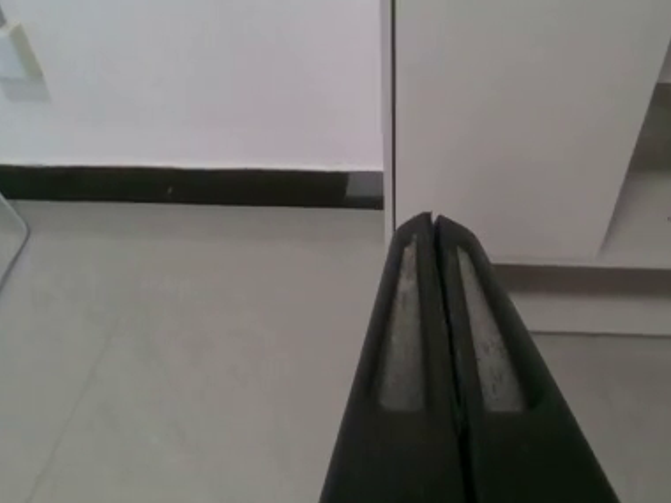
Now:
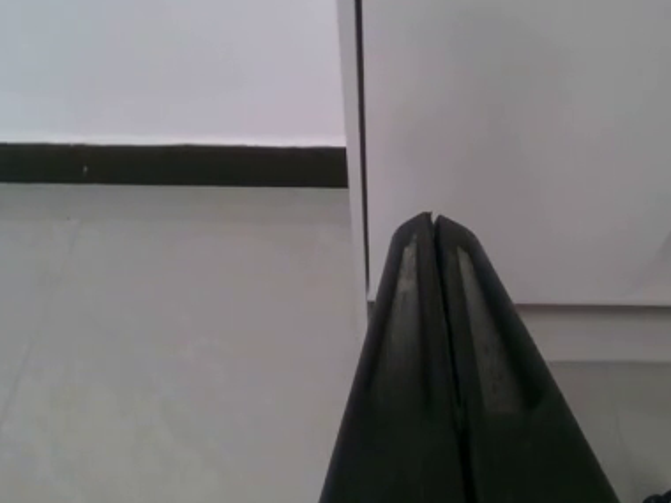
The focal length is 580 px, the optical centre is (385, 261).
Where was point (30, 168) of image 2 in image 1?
[130, 188]
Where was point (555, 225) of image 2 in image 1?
[535, 186]
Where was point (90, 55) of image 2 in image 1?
[191, 95]
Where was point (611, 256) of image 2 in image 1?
[581, 217]
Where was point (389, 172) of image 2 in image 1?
[412, 138]
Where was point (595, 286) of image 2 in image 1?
[573, 247]
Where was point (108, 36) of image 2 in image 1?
[206, 80]
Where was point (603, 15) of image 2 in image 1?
[547, 20]
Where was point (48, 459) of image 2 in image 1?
[136, 393]
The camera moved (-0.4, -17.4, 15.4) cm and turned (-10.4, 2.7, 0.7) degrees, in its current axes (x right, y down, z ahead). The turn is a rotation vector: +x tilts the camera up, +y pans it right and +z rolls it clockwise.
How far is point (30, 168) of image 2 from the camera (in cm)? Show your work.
Match in image 1: (130, 188)
Lens distortion: small
Without the rotation = (130, 188) rotated by (10.4, -2.7, -0.7) degrees = (84, 78)
Shift in y = 78 − 168 = -90 px
Pixels from centre = 78 − 261 = -183 px
Depth = (focal length × move down − pixels from centre × move ahead) ÷ shift = (580 × (-17.4) − (-183) × 15.4) ÷ (-90) = (-10092 − (-2818.2)) ÷ (-90) = -7273.8 ÷ (-90) = 80.8 cm
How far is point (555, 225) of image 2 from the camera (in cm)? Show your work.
Match in image 1: (535, 186)
Lens distortion: small
Without the rotation = (535, 186) rotated by (10.4, -2.7, -0.7) degrees = (510, 75)
Shift in y = 75 − 225 = -150 px
Pixels from centre = 75 − 261 = -186 px
Depth = (focal length × move down − pixels from centre × move ahead) ÷ shift = (580 × (-17.4) − (-186) × 15.4) ÷ (-150) = (-10092 − (-2864.4)) ÷ (-150) = -7227.6 ÷ (-150) = 48.2 cm
